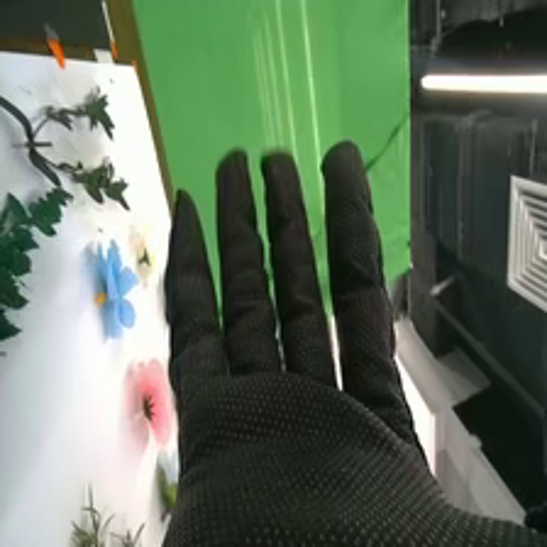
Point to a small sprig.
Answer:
(91,531)

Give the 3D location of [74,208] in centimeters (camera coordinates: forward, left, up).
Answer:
(22.5, 16.6, 2.9)

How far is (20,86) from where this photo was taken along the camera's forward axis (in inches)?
7.45

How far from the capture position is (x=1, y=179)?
0.164 metres

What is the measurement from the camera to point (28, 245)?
0.173 metres

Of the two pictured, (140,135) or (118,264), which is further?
(140,135)

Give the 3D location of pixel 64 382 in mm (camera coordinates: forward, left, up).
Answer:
(182, 141, -42)

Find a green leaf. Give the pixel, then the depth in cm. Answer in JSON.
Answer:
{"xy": [167, 487], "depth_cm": 29.4}

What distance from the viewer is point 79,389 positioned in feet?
0.638

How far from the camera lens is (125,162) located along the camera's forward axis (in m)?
0.335

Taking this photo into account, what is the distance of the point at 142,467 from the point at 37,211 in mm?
149

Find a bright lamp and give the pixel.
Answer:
(482, 84)

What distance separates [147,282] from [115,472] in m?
0.148

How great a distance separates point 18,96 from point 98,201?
82 mm

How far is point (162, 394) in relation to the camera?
281 mm

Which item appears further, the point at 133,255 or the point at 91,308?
the point at 133,255

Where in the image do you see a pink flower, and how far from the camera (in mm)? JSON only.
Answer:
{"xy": [150, 404], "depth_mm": 276}

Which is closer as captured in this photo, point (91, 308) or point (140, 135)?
point (91, 308)

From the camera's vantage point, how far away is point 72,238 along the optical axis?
0.707ft

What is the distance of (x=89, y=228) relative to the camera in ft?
0.786

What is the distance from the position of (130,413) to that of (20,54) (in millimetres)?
176
